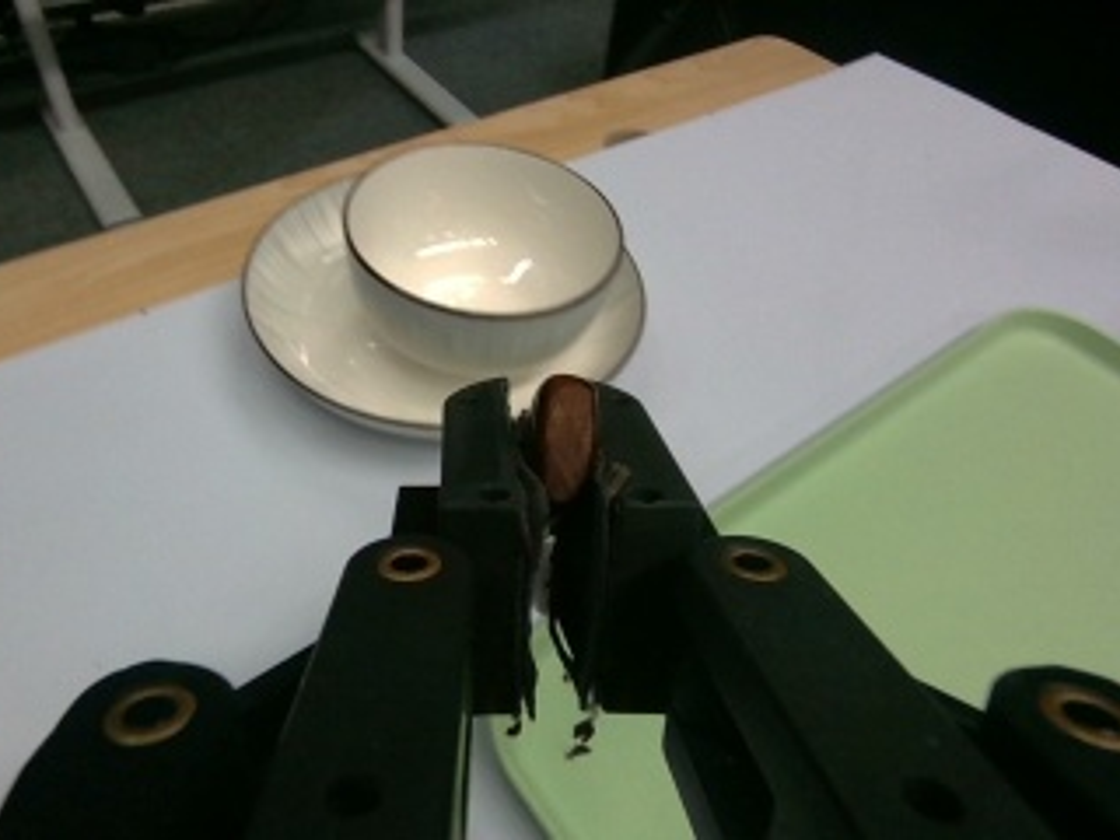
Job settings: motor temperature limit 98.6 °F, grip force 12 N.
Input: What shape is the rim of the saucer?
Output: Round
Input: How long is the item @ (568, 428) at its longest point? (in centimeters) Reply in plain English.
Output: The length of the item @ (568, 428) is about 1.6cm.
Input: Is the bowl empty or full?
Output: Empty
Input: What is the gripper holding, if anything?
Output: A small reddish-brown object
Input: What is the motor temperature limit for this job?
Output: The motor temperature limit is 98.6 °F.
